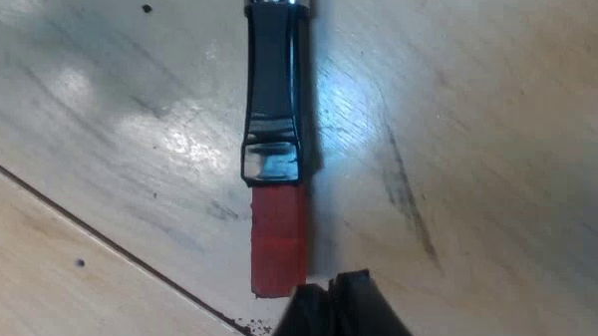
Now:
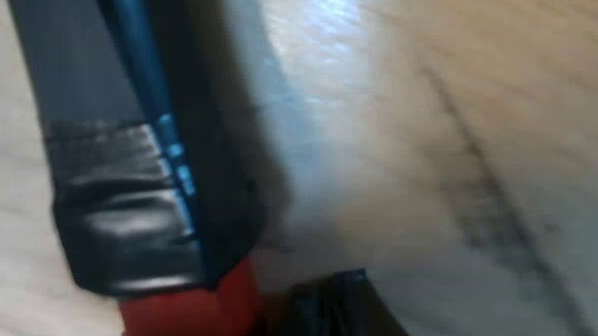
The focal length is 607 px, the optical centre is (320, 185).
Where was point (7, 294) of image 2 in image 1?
[165, 201]
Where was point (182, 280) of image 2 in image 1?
[288, 178]
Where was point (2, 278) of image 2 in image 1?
[166, 192]
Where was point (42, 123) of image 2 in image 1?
[248, 111]
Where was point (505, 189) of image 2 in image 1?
[407, 175]
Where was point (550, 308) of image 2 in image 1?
[419, 230]
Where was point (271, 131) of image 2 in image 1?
[318, 138]
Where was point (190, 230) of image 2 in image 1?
[294, 158]
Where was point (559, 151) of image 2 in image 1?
[428, 162]
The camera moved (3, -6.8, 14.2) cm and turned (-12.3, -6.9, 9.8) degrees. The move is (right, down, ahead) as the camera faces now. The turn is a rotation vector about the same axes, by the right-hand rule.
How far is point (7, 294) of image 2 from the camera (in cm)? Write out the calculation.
Same point in image 1: (165, 201)
Lens distortion: small
Corrected for the turn = (165, 201) rotated by (12.3, 6.9, -9.8) degrees = (233, 91)
Parallax in x = 233 - 7 = 226 px
Pixels from centre = 233 - 320 = -87 px
Depth = (focal length * move right - pixels from centre * move ahead) / parallax = (607 * 3 - (-87) * 14.2) / 226 = (1821 - (-1235.4)) / 226 = 3056.4 / 226 = 13.5 cm
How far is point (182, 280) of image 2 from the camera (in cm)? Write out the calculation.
Same point in image 1: (288, 178)
Lens distortion: small
Corrected for the turn = (288, 178) rotated by (12.3, 6.9, -9.8) degrees = (349, 45)
Parallax in y = 45 - 280 = -235 px
Pixels from centre = 45 - 185 = -140 px
Depth = (focal length * move down - pixels from centre * move ahead) / parallax = (607 * (-6.8) - (-140) * 14.2) / (-235) = (-4127.6 - (-1988)) / (-235) = -2139.6 / (-235) = 9.1 cm
